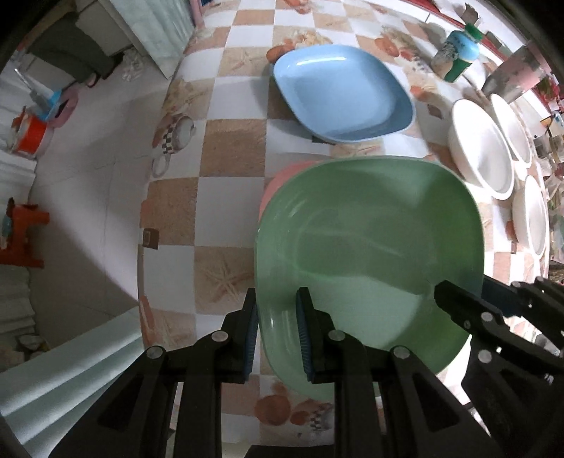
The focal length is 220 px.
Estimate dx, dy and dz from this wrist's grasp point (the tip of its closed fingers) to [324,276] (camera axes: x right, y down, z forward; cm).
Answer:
(3.0, -1.2, 0.2)

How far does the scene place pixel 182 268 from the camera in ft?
0.630

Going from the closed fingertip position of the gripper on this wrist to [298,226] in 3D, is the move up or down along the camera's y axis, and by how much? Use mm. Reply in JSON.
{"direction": "up", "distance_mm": 43}

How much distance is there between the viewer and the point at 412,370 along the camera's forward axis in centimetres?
5.4

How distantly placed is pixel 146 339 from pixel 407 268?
0.867 ft

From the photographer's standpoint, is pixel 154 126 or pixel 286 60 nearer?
pixel 286 60

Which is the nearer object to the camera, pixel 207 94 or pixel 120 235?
pixel 207 94

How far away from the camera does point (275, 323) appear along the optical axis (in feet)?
0.378

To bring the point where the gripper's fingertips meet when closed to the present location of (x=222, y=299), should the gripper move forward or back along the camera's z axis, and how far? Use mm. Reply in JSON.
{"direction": "forward", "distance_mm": 61}

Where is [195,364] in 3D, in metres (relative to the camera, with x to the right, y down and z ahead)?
(-0.027, 0.042, 0.060)

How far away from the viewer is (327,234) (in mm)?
128

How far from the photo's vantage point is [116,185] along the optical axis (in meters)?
0.777

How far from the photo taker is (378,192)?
0.118 m

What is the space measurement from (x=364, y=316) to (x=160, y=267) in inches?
7.39

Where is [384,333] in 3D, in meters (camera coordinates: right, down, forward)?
(0.079, 0.068, 0.134)

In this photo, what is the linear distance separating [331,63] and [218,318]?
312mm

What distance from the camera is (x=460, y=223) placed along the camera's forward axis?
0.105 m

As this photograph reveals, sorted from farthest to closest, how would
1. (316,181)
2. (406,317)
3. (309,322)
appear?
1. (406,317)
2. (316,181)
3. (309,322)

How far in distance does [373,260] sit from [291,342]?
0.075 meters

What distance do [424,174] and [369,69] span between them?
0.187 metres

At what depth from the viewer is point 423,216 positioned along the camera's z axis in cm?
12.2

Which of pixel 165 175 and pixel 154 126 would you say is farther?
pixel 154 126

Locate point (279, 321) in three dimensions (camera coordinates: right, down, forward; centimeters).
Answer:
(0.2, 4.7, 11.9)

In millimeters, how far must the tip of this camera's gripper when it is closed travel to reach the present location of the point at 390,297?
81

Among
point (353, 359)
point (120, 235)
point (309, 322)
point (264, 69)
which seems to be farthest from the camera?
point (120, 235)

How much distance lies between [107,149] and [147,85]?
1.336 ft

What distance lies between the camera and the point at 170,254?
192 mm
